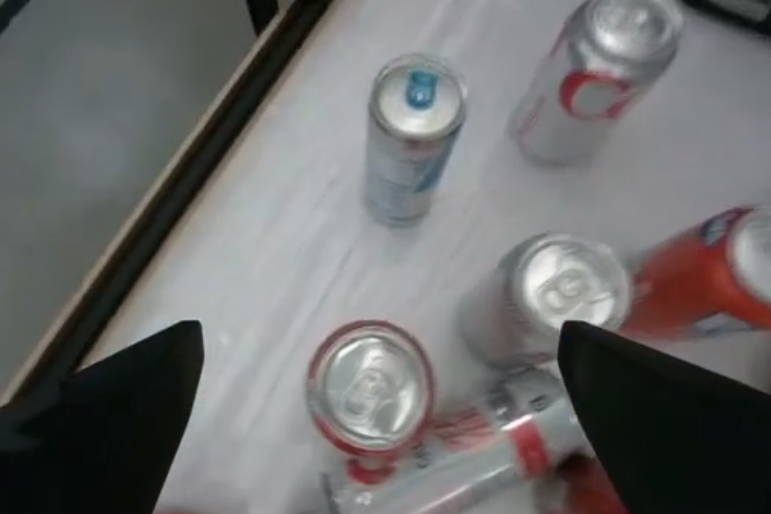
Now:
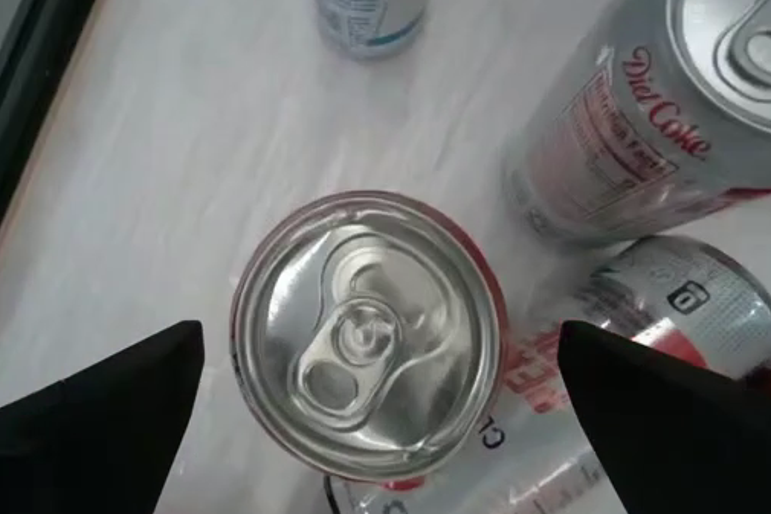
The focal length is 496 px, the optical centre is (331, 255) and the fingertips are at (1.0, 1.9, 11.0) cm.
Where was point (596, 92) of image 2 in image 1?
[496, 291]
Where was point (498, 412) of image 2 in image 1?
[429, 448]
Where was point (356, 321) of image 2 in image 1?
[370, 379]
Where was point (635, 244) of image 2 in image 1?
[524, 370]
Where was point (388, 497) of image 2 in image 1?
[360, 488]
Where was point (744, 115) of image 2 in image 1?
[546, 321]
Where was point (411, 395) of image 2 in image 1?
[387, 416]
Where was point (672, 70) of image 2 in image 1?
[519, 296]
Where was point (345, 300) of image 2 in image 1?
[366, 369]
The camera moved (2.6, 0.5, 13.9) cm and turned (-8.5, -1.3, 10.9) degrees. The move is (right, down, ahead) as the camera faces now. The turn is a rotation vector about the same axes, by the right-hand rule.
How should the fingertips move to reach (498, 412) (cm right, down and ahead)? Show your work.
Match in image 1: (429, 448)
Lens distortion: small
Without the rotation = (429, 448) rotated by (8.5, 1.3, -10.9) degrees = (463, 347)
Disparity in y = 347 - 412 = -65 px
Pixels from centre = 347 - 255 = 92 px
Depth = (focal length · move down - pixels from centre · move ahead) / disparity = (496 · 0.5 - 92 · 13.9) / (-65) = (248 - 1278.8) / (-65) = -1030.8 / (-65) = 15.9 cm
Right of the camera = (x - centre x) · depth / focal length = (498 - 331) · 15.9 / 496 = 5.4 cm
Down from the camera = (y - centre y) · depth / focal length = (412 - 255) · 15.9 / 496 = 5.0 cm
From the fingertips = (right, down, depth) - fingertips = (5.4, 5.0, 15.9) - (1.0, 1.9, 11.0) = (4.4, 3.1, 4.9) cm
Is that point where the fingertips would close? no
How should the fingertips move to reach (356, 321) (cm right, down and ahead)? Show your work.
Match in image 1: (370, 379)
Lens distortion: small
Without the rotation = (370, 379) rotated by (8.5, 1.3, -10.9) degrees = (396, 293)
Disparity in x = 396 - 356 = 40 px
Pixels from centre = 396 - 331 = 65 px
Depth = (focal length · move right - pixels from centre · move ahead) / disparity = (496 · 2.6 - 65 · 13.9) / 40 = (1289.6 - 903.5) / 40 = 386.1 / 40 = 9.7 cm
Right of the camera = (x - centre x) · depth / focal length = (356 - 331) · 9.7 / 496 = 0.5 cm
Down from the camera = (y - centre y) · depth / focal length = (321 - 255) · 9.7 / 496 = 1.3 cm
From the fingertips = (right, down, depth) - fingertips = (0.5, 1.3, 9.7) - (1.0, 1.9, 11.0) = (-0.5, -0.6, -1.3) cm
Is that point where the fingertips would close? maybe
